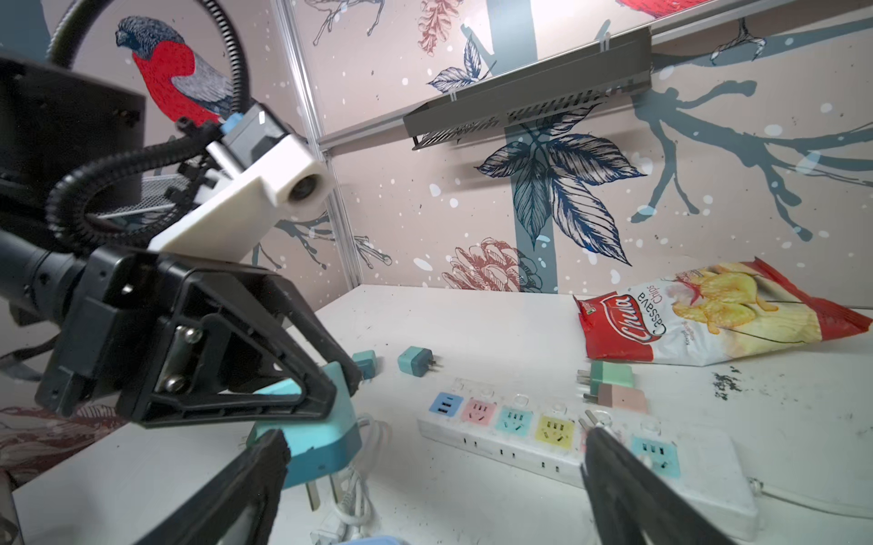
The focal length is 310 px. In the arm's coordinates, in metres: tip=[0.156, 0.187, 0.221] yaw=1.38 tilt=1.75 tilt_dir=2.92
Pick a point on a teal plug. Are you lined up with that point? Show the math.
Teal plug: pixel (416, 360)
Spot straight below the gripper: below the image
Gap right in the image ≈ -0.059 m
Gap up in the image ≈ 0.351 m
Image right, in the arm's axes = (cos(yaw), sin(yaw)) = (cos(1.38), sin(1.38)) = (0.190, 0.982)
Image up, in the arm's axes = (-sin(yaw), cos(yaw)) = (-0.982, 0.190)
Move = gap right × image right + gap up × image up = -0.059 × (0.190, 0.982) + 0.351 × (-0.982, 0.190) = (-0.356, 0.009) m
Goal = tip + move = (0.156, 0.187) + (-0.356, 0.009) = (-0.200, 0.196) m
Distance to move = √((-0.356)² + 0.009²) = 0.356 m
Lined up (within 0.02 m)? 0.356 ≥ 0.02, so no
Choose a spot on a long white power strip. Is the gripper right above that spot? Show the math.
Long white power strip: pixel (525, 430)
Spot straight below the gripper: below the image
Gap right in the image ≈ 0.066 m
Gap up in the image ≈ 0.186 m
Image right, in the arm's axes = (cos(yaw), sin(yaw)) = (cos(1.38), sin(1.38)) = (0.190, 0.982)
Image up, in the arm's axes = (-sin(yaw), cos(yaw)) = (-0.982, 0.190)
Move = gap right × image right + gap up × image up = 0.066 × (0.190, 0.982) + 0.186 × (-0.982, 0.190) = (-0.170, 0.100) m
Goal = tip + move = (0.156, 0.187) + (-0.170, 0.100) = (-0.014, 0.287) m
Distance to move = √((-0.170)² + 0.100²) = 0.197 m
Lined up (within 0.02 m)? 0.197 ≥ 0.02, so no
